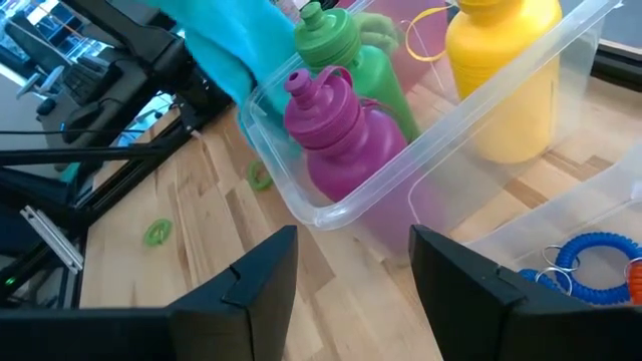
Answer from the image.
Where is the teal cloth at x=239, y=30 vertically relative to where my hand is pointing, in the wrist camera image? Answer: Roughly 81 millimetres up.
How far does the arm still need to advance before the fingertips are even with the teal cloth? Answer: Approx. 226 millimetres.
Please say whether the teal cloth lies to the right of the robot's hand. Answer: nope
